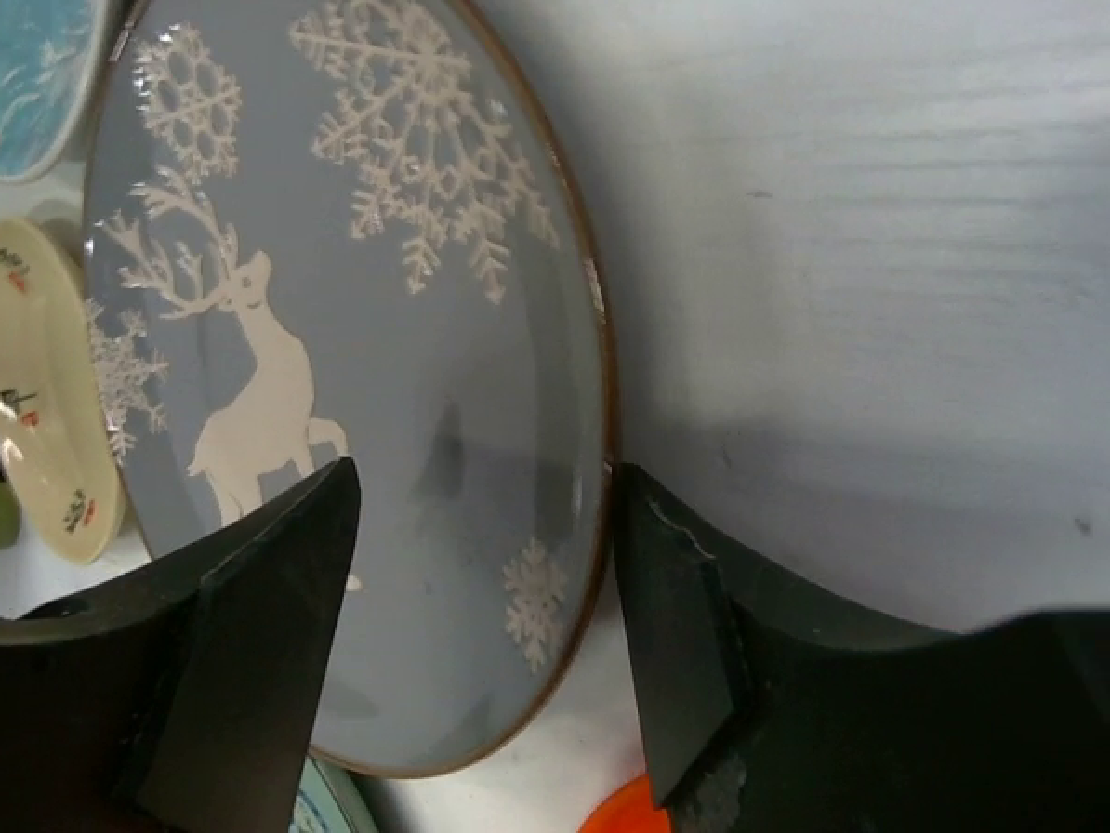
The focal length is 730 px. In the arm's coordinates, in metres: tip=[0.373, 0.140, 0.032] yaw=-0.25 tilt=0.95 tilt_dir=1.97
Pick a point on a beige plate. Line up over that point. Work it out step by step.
Beige plate: pixel (41, 406)
Where the gripper would land: (504, 472)
Offset right in the image: about -0.302 m
Offset up in the image: about -0.026 m (measured in the arm's xy plane; from this camera angle, the point appears above the landing spot)
Image right, in the arm's axes = (cos(yaw), sin(yaw)) = (cos(-0.25), sin(-0.25)) = (0.969, -0.247)
Image up, in the arm's axes = (-sin(yaw), cos(yaw)) = (0.247, 0.969)
Move = offset right * image right + offset up * image up = -0.302 * (0.969, -0.247) + (-0.026) * (0.247, 0.969) = (-0.299, 0.049) m
Goal = tip + move = (0.373, 0.140) + (-0.299, 0.049) = (0.074, 0.189) m
Length of the move = sqrt((-0.299)^2 + 0.049^2) = 0.303 m
Lined up before moving (within 0.02 m)? 0.303 >= 0.02, so no
